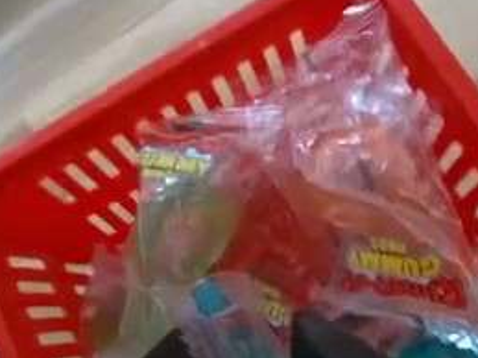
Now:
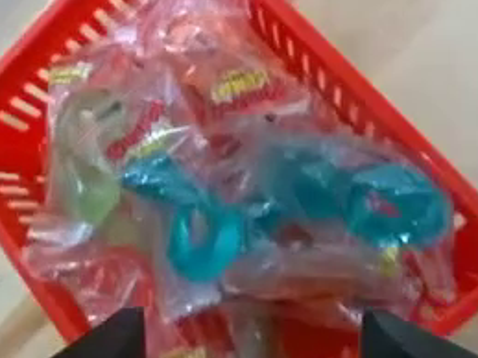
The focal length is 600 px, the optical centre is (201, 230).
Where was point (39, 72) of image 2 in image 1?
[115, 140]
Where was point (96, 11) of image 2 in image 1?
[216, 79]
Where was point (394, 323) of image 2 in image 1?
on the gripper
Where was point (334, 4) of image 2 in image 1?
out of view
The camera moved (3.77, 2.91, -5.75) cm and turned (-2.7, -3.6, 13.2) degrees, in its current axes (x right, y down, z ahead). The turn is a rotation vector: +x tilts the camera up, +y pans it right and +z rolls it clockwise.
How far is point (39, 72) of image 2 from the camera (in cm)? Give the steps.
Same point in image 1: (115, 140)
Lens distortion: small
Corrected for the turn = (115, 140) rotated by (2.7, 3.6, -13.2) degrees = (131, 130)
Disparity in x = 131 - 39 = 92 px
Pixels from centre = 131 - 201 = -70 px
Depth = (focal length × move right - pixels from centre × move ahead) / disparity = (600 × 3.77 - (-70) × (-5.75)) / 92 = (2262 - 402.5) / 92 = 1859.5 / 92 = 20.2 cm
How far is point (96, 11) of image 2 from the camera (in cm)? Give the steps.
Same point in image 1: (216, 79)
Lens distortion: small
Corrected for the turn = (216, 79) rotated by (2.7, 3.6, -13.2) degrees = (215, 45)
Disparity in x = 215 - 96 = 119 px
Pixels from centre = 215 - 201 = 14 px
Depth = (focal length × move right - pixels from centre × move ahead) / disparity = (600 × 3.77 - 14 × (-5.75)) / 119 = (2262 - (-80.5)) / 119 = 2342.5 / 119 = 19.7 cm
